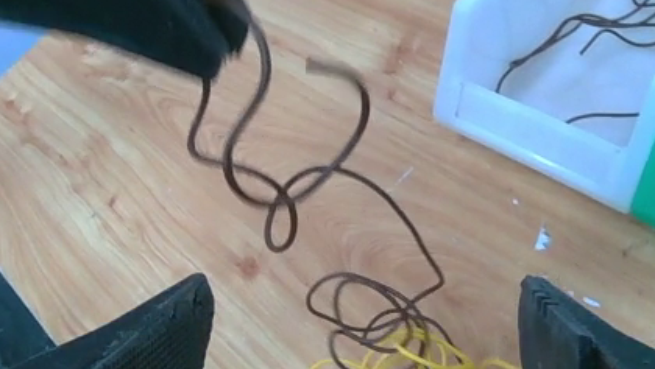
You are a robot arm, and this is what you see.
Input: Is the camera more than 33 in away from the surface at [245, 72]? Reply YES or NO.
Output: NO
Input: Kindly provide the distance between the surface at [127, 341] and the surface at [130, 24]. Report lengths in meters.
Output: 0.068 m
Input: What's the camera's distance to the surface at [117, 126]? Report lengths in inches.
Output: 20.6 in
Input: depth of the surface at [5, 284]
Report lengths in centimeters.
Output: 49.2 cm
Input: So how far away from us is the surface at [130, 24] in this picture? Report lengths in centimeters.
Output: 14.2 cm
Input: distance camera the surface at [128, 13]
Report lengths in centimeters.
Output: 14.0 cm
